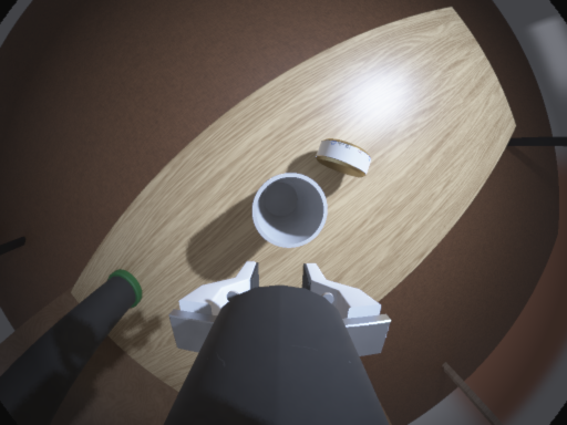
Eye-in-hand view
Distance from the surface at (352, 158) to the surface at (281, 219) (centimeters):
15.0
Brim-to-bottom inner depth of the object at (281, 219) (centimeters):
12.3
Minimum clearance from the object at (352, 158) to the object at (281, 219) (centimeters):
4.5
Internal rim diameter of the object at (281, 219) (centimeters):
7.9
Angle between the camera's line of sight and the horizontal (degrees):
78
